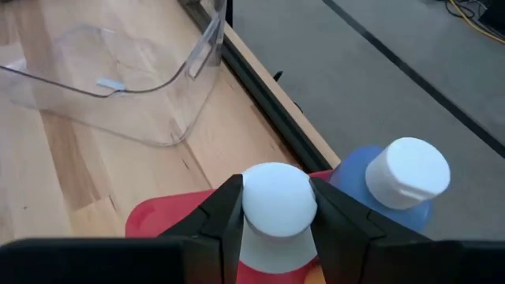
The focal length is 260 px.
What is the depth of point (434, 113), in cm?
149.5
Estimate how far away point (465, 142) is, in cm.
141.5
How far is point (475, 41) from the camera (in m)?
1.871
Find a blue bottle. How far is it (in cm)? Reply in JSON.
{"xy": [405, 177], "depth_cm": 10.4}
